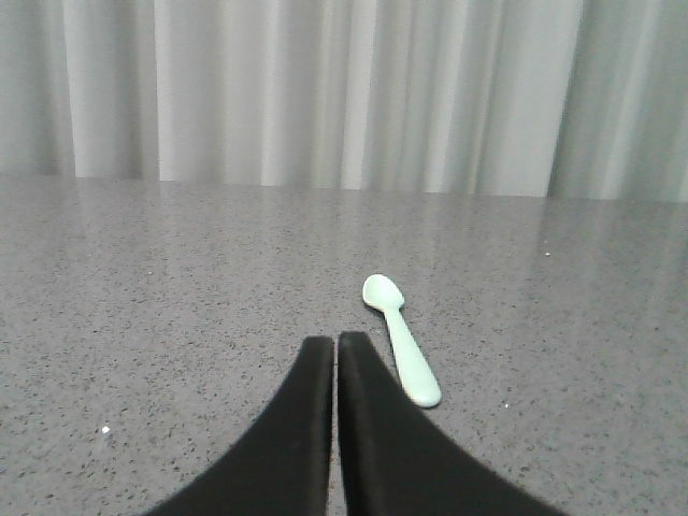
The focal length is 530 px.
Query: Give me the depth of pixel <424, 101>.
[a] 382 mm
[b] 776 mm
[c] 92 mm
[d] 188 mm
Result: b
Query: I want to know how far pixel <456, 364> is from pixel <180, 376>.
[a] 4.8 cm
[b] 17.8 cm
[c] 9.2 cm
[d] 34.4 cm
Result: b
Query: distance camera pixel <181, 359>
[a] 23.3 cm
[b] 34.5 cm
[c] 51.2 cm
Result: b
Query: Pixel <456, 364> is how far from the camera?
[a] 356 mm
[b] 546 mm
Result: a
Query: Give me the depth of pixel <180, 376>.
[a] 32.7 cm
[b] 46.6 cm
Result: a
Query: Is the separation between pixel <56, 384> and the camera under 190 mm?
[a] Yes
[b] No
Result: b
